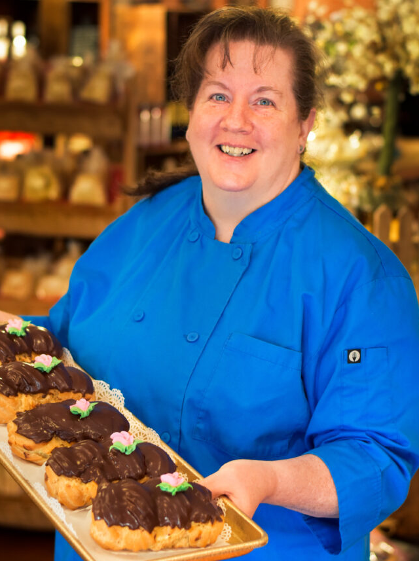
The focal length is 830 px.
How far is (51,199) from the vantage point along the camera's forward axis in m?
3.69

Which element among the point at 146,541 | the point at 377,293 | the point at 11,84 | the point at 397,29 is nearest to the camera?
the point at 146,541

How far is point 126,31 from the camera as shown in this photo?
5170 millimetres

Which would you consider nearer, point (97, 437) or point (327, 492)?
point (327, 492)

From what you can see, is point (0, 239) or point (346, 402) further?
point (0, 239)

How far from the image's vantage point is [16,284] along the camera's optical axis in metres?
3.72

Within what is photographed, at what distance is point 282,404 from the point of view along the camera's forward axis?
148 centimetres

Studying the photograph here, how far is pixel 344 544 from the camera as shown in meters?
1.35

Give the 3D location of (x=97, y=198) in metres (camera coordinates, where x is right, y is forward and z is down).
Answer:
(-0.49, 3.62, -0.36)

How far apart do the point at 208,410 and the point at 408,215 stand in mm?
2620

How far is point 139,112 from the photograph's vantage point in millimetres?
3841

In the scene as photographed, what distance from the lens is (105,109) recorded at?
3.54m

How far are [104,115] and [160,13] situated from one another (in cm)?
161

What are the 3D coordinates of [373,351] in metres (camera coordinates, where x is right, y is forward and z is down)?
(0.28, 1.41, 0.12)

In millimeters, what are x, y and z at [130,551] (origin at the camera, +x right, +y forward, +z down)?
(-116, 1210, 397)

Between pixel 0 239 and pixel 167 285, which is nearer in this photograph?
pixel 167 285

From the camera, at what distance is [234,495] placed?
4.00 feet

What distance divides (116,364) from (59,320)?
35cm

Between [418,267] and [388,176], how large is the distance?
784mm

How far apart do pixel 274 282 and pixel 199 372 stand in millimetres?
220

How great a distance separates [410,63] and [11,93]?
2.06m

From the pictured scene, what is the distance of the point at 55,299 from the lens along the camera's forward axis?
3.67 m

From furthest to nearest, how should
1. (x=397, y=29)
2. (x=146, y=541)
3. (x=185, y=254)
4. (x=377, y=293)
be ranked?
(x=397, y=29) > (x=185, y=254) > (x=377, y=293) > (x=146, y=541)
